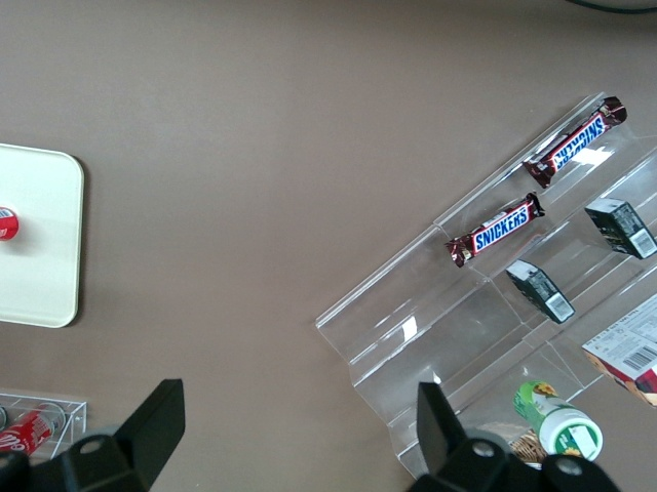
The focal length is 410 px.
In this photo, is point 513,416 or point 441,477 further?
point 513,416

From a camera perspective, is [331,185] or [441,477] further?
[331,185]

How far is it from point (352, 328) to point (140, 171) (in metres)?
0.381

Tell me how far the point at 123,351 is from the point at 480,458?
0.642 m

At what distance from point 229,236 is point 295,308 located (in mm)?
143

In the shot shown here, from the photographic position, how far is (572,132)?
0.526m

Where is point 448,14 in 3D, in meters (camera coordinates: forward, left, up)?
(0.549, -0.152, 0.306)

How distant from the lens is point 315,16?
0.549 meters

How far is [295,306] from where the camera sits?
605 millimetres

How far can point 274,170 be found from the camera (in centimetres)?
58.0

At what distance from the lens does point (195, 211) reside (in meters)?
0.589

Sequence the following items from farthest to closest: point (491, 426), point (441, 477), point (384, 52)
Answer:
point (491, 426)
point (384, 52)
point (441, 477)

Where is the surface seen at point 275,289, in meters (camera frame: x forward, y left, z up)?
(0.602, 0.087, -0.069)

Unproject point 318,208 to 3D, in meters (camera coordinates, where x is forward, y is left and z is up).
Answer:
(0.588, 0.023, 0.050)

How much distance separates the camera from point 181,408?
13.7 centimetres

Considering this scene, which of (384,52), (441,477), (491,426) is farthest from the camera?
(491,426)

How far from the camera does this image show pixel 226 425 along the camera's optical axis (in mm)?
631

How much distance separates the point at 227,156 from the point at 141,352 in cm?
32.3

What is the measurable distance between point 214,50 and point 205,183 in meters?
0.180

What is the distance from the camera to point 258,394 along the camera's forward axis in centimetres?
62.4

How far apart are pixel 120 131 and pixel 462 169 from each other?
48.5 cm

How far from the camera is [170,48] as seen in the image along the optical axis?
557 millimetres

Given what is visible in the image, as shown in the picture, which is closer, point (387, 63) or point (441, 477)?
point (441, 477)
